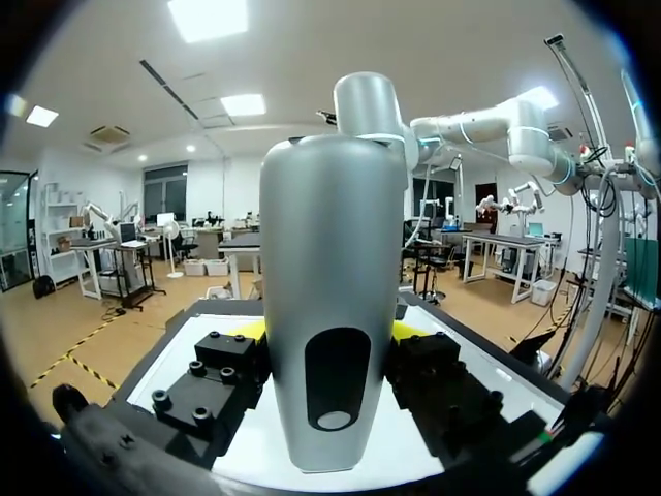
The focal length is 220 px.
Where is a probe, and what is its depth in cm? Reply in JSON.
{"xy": [332, 301], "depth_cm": 7.0}
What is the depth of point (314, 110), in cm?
292.2
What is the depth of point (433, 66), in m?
1.598
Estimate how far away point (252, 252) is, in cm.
147.4
